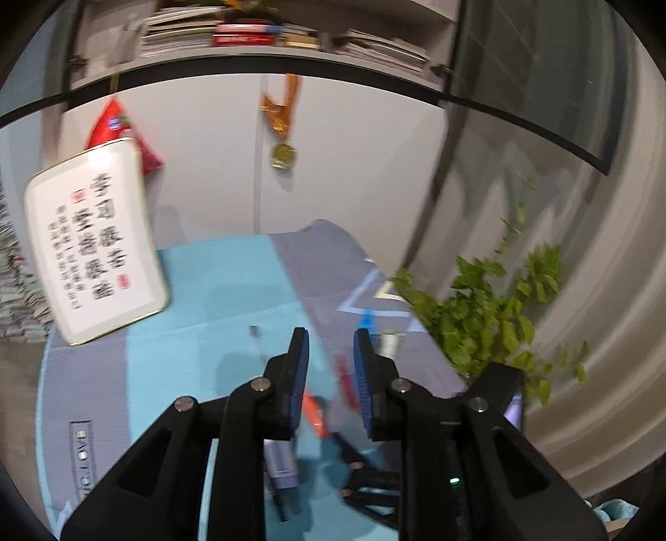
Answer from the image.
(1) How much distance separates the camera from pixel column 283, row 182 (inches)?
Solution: Around 23.6 in.
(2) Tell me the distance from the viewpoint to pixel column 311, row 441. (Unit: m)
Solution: I'd estimate 0.211 m.
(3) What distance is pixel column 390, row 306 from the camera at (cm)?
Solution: The depth is 37.6 cm.
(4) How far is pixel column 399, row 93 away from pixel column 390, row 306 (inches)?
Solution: 22.2 in
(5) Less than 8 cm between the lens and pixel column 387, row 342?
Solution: No
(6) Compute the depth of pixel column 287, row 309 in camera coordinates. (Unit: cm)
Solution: Close to 34.1 cm.
